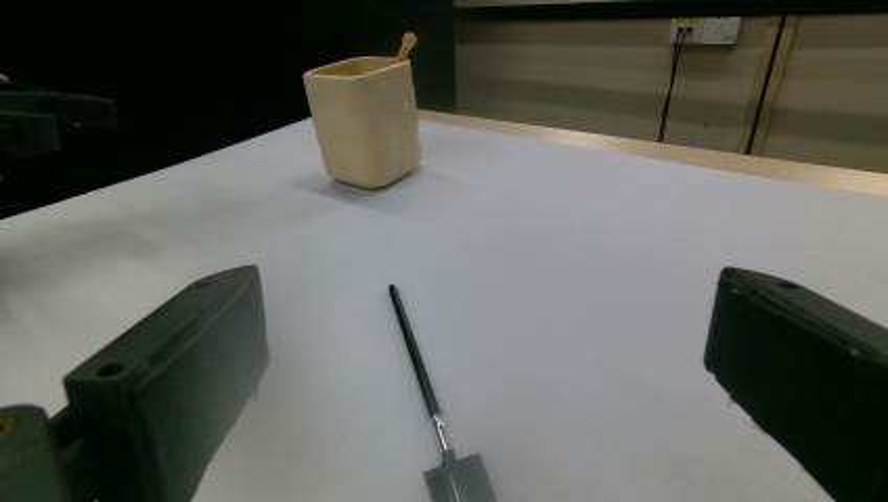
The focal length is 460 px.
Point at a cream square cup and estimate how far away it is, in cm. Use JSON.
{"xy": [359, 88], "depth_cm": 39.2}
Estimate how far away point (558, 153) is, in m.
0.482
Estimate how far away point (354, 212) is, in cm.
41.4
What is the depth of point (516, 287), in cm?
29.7
